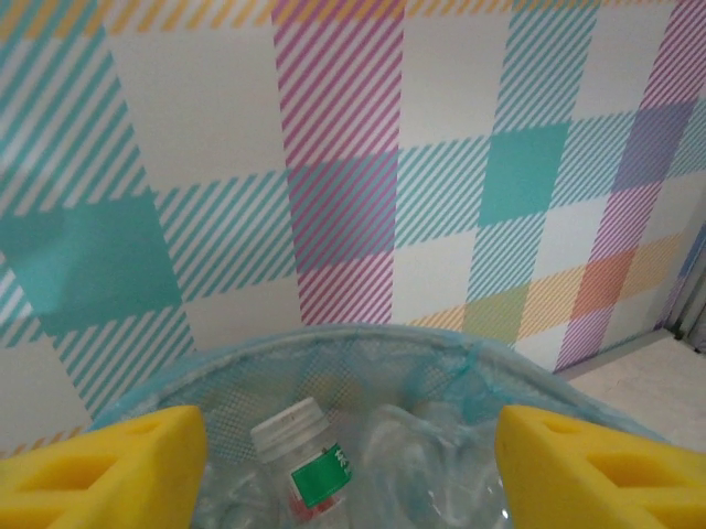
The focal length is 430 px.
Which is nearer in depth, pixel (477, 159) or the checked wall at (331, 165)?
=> That's the checked wall at (331, 165).
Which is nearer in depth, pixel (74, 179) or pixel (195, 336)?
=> That's pixel (74, 179).
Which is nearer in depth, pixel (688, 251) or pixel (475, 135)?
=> That's pixel (475, 135).
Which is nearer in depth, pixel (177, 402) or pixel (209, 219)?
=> That's pixel (177, 402).
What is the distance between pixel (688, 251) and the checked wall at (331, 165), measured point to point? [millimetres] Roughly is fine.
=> Straight line: 570 mm.
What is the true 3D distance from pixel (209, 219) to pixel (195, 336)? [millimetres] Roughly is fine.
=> roughly 98 mm
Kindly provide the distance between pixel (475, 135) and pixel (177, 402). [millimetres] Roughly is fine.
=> Around 289 mm, point to point.
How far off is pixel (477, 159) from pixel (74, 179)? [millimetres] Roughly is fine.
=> They're about 291 mm apart.
